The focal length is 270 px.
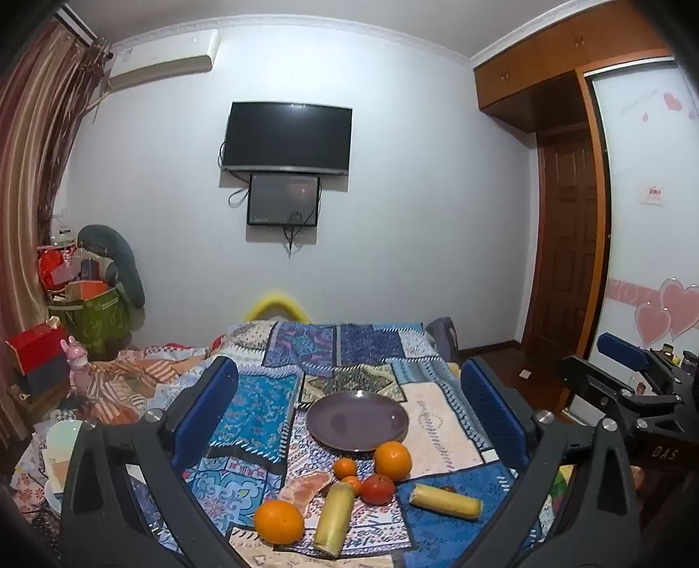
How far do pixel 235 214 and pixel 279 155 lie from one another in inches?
16.44

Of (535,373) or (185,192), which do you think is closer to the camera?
(185,192)

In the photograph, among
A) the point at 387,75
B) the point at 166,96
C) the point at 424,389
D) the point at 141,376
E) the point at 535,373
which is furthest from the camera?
the point at 535,373

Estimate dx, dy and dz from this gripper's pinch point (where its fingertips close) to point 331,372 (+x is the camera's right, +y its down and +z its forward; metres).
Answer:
(-0.049, 0.206, 0.556)

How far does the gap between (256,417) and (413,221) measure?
59.40 inches

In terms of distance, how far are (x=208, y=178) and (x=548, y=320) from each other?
267.7 cm

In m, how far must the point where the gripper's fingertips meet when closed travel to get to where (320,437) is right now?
0.364

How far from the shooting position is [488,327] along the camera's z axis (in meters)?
2.032

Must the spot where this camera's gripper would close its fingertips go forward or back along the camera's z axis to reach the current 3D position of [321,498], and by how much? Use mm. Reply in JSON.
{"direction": "forward", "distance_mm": 160}

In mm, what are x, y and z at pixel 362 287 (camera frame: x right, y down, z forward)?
(75, 35, 1668)

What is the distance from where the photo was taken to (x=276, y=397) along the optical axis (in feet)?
1.750

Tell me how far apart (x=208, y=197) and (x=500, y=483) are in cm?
169.8

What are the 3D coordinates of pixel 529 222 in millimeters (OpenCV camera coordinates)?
(1589, -524, 1962)

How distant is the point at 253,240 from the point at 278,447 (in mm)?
1265

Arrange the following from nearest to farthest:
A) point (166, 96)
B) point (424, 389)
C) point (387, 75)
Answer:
point (424, 389) < point (166, 96) < point (387, 75)

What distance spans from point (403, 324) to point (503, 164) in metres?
1.751

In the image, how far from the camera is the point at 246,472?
11.92 inches

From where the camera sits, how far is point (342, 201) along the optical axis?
1.542 metres

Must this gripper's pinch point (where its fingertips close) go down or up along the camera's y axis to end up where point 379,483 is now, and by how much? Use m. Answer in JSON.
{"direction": "down", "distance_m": 0.239}

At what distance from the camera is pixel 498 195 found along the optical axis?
1816 millimetres

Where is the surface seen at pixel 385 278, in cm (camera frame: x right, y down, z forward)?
(22.3, -1.7, 169.6)

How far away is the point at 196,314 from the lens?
1.432m

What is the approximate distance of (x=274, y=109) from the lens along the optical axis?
1.270 metres

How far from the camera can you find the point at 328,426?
450mm

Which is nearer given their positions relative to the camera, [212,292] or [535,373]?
[212,292]

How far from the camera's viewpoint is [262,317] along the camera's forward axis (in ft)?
5.003

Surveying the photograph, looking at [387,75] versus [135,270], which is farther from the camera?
[387,75]
